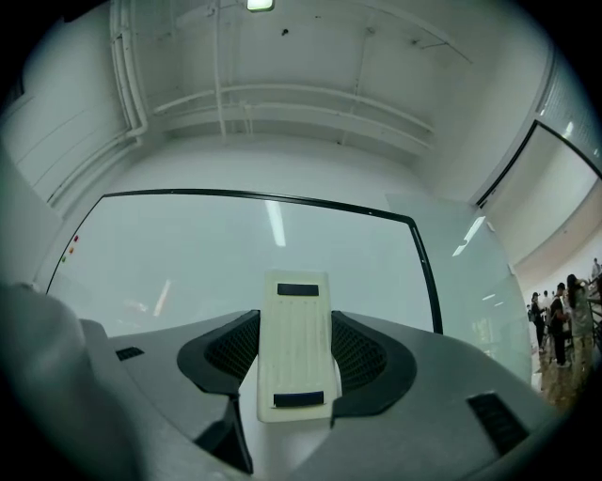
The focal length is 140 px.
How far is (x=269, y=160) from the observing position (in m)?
1.119

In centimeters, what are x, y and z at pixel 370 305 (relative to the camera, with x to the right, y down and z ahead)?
(9.3, 8.5, 16.7)

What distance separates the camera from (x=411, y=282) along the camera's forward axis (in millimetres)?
185

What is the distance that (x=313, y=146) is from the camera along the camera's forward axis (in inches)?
55.69

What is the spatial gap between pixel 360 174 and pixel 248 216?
4.067 feet

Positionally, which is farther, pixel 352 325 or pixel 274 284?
pixel 274 284

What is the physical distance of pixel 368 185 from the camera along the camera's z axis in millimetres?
1044

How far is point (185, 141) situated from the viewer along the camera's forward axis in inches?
55.27

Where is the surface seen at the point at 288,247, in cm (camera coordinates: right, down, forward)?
(-1.7, 0.9, 21.3)

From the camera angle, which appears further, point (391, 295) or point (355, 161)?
point (355, 161)

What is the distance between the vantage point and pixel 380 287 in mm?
181

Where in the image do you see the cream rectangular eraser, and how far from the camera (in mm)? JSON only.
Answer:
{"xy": [296, 319], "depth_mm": 93}

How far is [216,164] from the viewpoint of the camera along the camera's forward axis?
3.376 feet

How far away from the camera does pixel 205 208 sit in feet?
0.839

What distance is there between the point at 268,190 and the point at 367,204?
656mm

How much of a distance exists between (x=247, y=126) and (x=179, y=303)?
1.730 meters

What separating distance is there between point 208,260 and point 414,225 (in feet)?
1.276
